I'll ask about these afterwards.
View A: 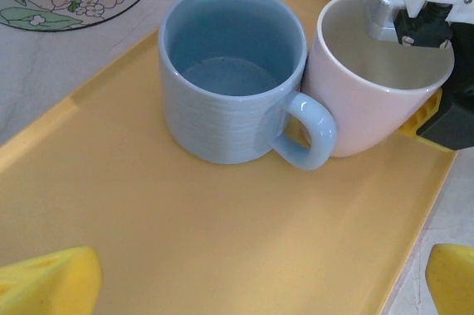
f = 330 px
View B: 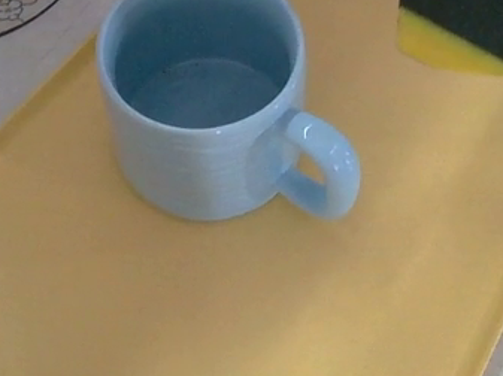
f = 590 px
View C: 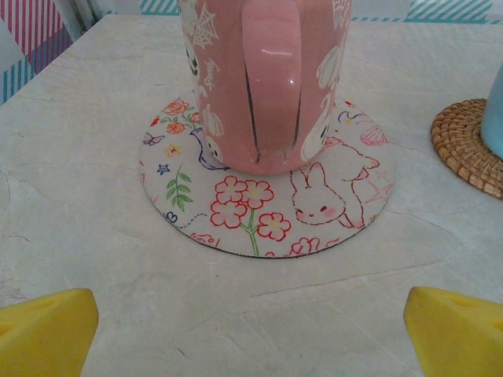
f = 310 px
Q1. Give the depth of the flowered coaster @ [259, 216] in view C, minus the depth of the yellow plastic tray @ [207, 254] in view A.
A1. -1.6 inches

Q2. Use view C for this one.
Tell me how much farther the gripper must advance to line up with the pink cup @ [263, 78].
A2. 1.5 inches

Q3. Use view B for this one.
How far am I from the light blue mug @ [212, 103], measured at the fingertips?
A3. 9.6 inches

